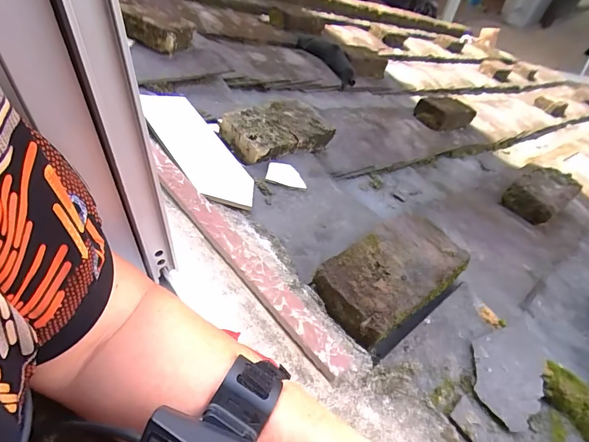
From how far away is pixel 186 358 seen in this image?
232 mm

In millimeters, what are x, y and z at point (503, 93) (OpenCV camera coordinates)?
(1262, -774, 2305)

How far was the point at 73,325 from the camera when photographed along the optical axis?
0.807 ft

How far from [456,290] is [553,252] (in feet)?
1.520

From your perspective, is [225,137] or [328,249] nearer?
[328,249]

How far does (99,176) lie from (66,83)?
0.069m

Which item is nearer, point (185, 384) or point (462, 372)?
point (185, 384)

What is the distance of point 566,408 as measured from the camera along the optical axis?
454 mm

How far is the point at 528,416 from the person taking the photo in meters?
0.436

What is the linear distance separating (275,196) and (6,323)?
477 millimetres

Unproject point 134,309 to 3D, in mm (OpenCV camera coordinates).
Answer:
(-109, 61, 248)

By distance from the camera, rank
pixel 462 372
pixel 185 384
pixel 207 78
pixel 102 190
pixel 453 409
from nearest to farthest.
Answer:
pixel 185 384, pixel 102 190, pixel 453 409, pixel 462 372, pixel 207 78

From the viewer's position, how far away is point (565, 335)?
0.684 m

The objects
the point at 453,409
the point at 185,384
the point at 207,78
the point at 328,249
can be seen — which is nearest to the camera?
the point at 185,384

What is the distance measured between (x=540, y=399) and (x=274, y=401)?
1.279 ft

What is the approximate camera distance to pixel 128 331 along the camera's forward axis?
240 mm

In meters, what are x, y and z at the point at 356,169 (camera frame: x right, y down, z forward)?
(0.141, -0.117, 0.852)

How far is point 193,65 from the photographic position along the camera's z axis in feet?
2.659

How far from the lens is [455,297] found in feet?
1.758

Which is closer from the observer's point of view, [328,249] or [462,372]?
[462,372]

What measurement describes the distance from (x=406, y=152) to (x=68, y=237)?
932 millimetres

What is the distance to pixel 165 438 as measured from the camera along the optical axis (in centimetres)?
18.7
